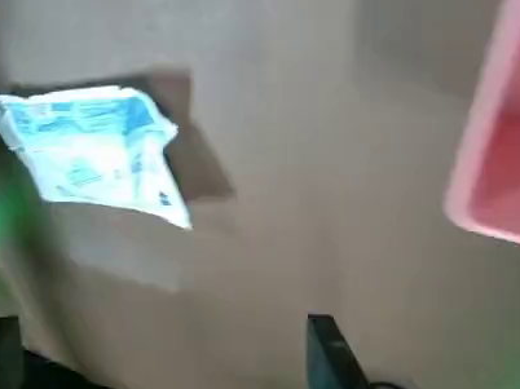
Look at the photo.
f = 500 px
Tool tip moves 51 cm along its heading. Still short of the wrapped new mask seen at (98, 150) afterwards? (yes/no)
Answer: no
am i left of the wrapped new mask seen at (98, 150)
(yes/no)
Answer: no
